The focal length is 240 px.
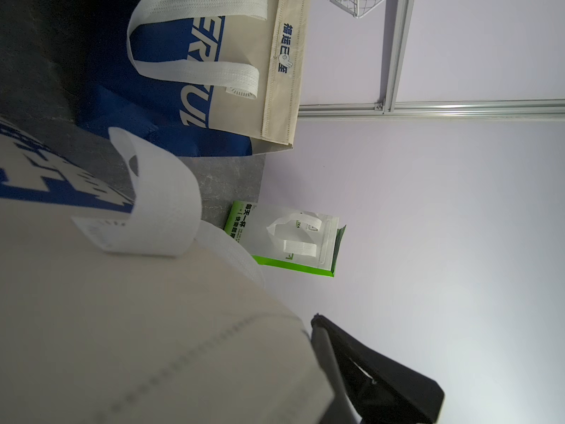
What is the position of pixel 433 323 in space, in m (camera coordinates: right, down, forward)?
(0.415, 0.287, 0.624)

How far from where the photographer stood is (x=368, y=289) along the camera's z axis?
0.69 meters

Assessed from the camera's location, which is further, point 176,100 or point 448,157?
point 448,157

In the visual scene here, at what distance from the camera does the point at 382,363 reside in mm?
113

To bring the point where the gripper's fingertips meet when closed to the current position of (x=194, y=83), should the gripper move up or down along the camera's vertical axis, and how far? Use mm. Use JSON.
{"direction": "up", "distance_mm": 164}

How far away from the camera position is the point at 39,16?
0.26m

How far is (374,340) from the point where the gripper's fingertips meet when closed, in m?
0.69

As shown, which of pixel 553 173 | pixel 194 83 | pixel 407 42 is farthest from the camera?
pixel 553 173

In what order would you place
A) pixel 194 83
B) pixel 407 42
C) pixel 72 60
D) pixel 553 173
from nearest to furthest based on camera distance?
1. pixel 194 83
2. pixel 72 60
3. pixel 407 42
4. pixel 553 173

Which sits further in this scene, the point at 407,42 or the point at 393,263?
the point at 393,263

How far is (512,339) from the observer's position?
0.56 meters

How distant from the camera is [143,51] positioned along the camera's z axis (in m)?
0.25

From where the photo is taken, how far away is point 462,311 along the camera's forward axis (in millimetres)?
606

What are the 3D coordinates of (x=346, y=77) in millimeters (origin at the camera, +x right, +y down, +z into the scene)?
(188, -367, 676)

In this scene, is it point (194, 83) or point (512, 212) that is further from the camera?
point (512, 212)

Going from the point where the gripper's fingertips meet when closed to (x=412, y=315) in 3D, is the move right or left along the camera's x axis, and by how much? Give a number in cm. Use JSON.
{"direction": "right", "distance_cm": 35.8}

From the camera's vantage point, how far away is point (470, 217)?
2.083 feet

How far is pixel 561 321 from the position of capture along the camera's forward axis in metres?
0.54

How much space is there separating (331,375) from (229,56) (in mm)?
277

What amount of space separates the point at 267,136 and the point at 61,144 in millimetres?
236

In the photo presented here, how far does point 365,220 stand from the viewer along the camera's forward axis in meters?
0.73

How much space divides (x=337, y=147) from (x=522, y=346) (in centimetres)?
71.2

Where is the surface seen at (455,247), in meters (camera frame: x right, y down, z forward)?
(0.492, 0.095, 0.635)

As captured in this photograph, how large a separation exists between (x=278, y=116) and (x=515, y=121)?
803 mm

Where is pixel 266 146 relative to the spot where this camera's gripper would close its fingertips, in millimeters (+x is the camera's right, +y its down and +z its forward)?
(-26, -122, 185)

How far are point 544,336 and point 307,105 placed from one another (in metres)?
0.90

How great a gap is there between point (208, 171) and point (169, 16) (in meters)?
0.30
